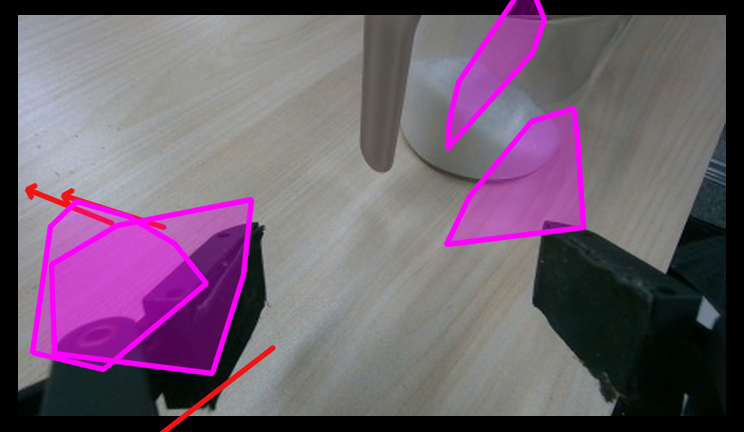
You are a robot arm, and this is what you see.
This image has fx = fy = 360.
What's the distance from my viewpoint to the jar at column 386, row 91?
11.7 cm

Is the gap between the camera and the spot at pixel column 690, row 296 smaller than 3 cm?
no

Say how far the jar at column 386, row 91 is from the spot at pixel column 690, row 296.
9.2 cm

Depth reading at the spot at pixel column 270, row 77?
21.5 cm

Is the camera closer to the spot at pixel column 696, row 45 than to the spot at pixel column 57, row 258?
no

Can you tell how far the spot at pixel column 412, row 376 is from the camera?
12.2 cm

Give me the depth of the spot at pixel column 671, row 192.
16.9 cm

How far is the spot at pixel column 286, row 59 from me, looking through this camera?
22.5 cm

